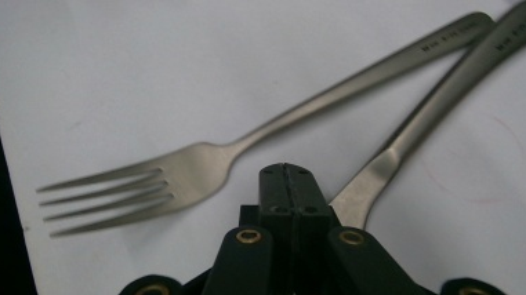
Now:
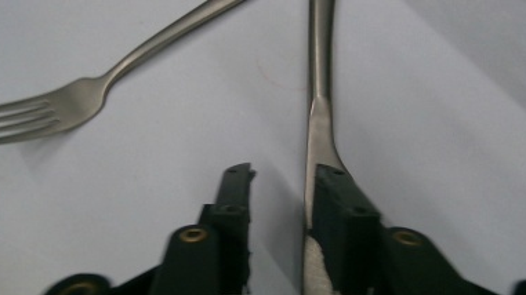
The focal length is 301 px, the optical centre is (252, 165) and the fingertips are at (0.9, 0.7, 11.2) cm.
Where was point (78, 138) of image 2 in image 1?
[189, 221]
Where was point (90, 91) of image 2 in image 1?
[211, 162]
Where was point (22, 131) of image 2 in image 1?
[131, 210]
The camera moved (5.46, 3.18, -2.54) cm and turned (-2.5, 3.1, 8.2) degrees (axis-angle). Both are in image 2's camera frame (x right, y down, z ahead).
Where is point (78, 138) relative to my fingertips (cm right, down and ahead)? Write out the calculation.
Same point in image 1: (189, 221)
Lens distortion: small
Corrected for the turn = (189, 221) rotated by (2.5, -3.1, -8.2) degrees = (180, 218)
Disparity in x = 180 - 78 = 102 px
Pixels from centre = 180 - 252 = -72 px
Depth = (focal length * move right - pixels from centre * move ahead) / disparity = (301 * 5.46 - (-72) * (-2.54)) / 102 = (1643.46 - 182.88) / 102 = 1460.58 / 102 = 14.3 cm
Right of the camera = (x - centre x) * depth / focal length = (78 - 252) * 14.3 / 301 = -8.3 cm
Down from the camera = (y - centre y) * depth / focal length = (138 - 165) * 14.3 / 301 = -1.3 cm
Offset = (right, down, depth) - fingertips = (-8.3, -1.3, 14.3) - (0.9, 0.7, 11.2) = (-9.2, -2.0, 3.1) cm
Is that point where the fingertips would close? no
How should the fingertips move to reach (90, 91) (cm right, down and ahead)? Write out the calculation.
Same point in image 1: (211, 162)
Lens distortion: small
Corrected for the turn = (211, 162) rotated by (2.5, -3.1, -8.2) degrees = (193, 156)
Disparity in x = 193 - 90 = 103 px
Pixels from centre = 193 - 252 = -59 px
Depth = (focal length * move right - pixels from centre * move ahead) / disparity = (301 * 5.46 - (-59) * (-2.54)) / 103 = (1643.46 - 149.86) / 103 = 1493.6 / 103 = 14.5 cm
Right of the camera = (x - centre x) * depth / focal length = (90 - 252) * 14.5 / 301 = -7.8 cm
Down from the camera = (y - centre y) * depth / focal length = (91 - 165) * 14.5 / 301 = -3.6 cm
Offset = (right, down, depth) - fingertips = (-7.8, -3.6, 14.5) - (0.9, 0.7, 11.2) = (-8.7, -4.3, 3.3) cm
Is that point where the fingertips would close? no
